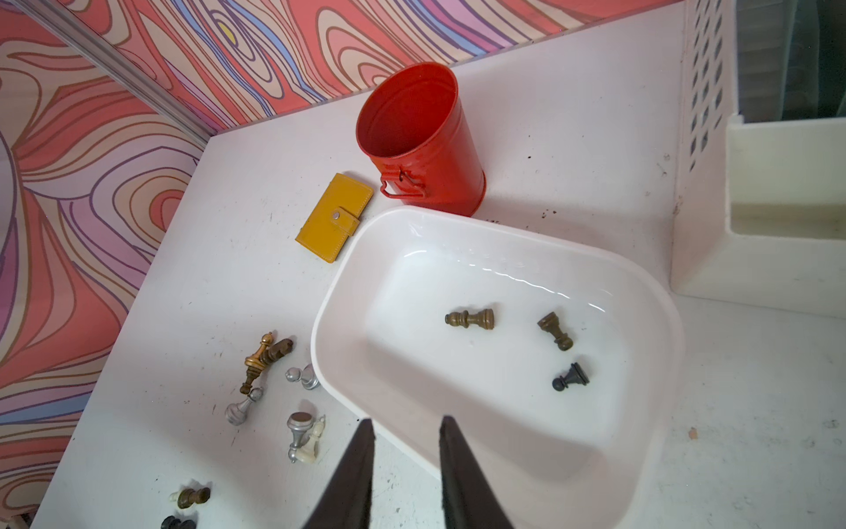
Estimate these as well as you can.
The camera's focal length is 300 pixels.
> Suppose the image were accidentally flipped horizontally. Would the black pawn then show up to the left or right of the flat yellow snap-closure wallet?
left
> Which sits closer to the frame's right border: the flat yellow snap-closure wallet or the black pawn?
the black pawn
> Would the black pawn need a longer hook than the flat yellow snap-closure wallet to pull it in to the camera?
no
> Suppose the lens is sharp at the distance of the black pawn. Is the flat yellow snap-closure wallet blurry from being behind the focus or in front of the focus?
behind the focus
